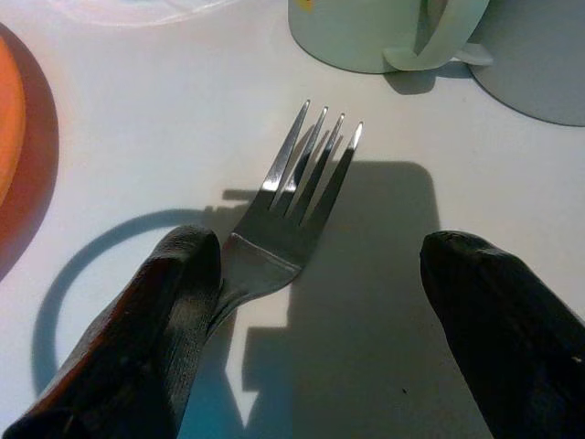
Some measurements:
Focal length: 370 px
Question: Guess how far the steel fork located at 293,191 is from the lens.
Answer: Roughly 131 mm from the viewpoint.

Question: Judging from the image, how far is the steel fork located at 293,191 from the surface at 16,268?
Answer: About 89 mm.

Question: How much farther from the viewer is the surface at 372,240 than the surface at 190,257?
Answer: About 39 mm further away.

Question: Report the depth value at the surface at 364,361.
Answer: Looks like 100 mm.

